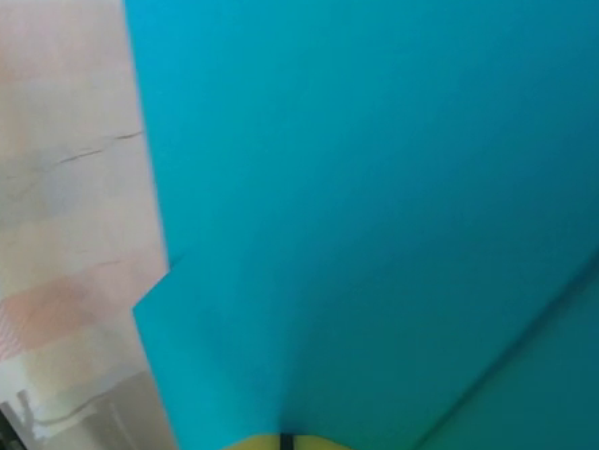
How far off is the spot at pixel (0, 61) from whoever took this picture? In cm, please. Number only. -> 15.2
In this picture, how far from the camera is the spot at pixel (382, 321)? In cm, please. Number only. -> 6.8
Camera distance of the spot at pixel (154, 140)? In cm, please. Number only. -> 9.6
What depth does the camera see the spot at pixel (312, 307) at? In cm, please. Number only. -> 7.7
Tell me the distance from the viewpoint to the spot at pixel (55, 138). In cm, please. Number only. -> 13.8
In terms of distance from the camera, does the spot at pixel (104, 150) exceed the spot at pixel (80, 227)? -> Nope
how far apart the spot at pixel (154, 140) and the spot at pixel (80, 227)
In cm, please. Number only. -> 6.2
